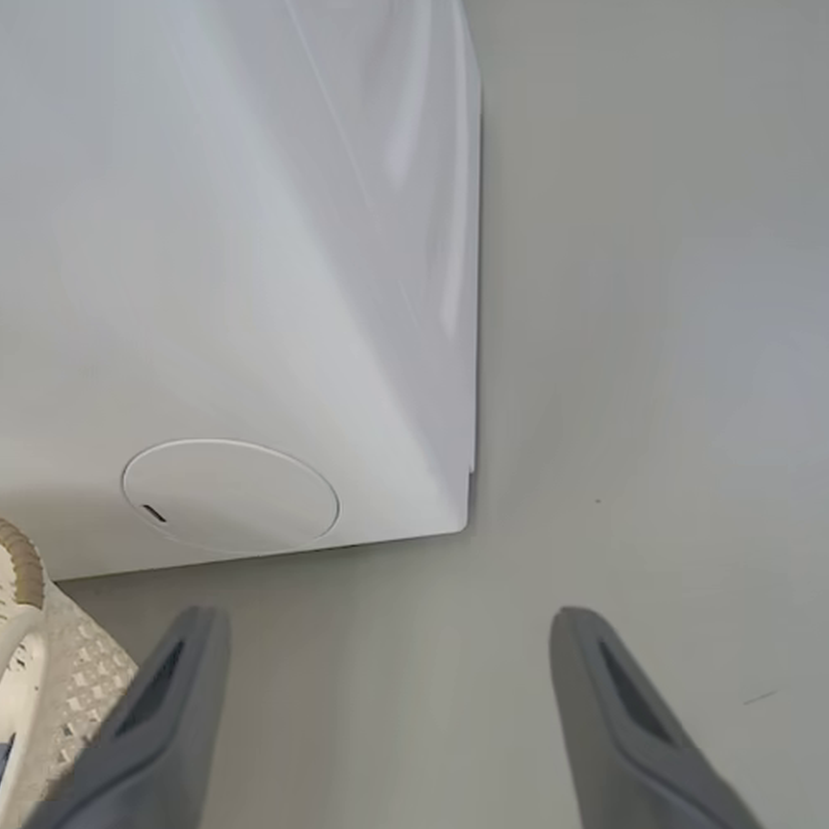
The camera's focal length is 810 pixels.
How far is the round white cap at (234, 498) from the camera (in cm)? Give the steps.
Actual span ≈ 10.4 cm
Endpoints: (123, 489), (339, 507)
Span in the image = sqrt((339 - 123)^2 + (507 - 489)^2) = 217 px
Depth = focal length * actual span / span in the image = 810 * 10.4 / 217 = 38.8 cm
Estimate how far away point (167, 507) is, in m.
0.402
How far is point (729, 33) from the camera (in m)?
0.541
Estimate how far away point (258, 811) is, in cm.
38.4
